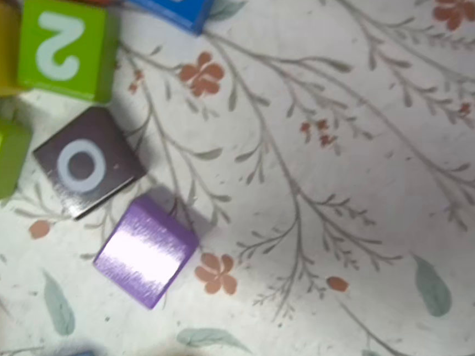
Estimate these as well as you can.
Hey, how wide's the purple cube?
[A] 1.1 inches [B] 0.6 inches
Answer: [A]
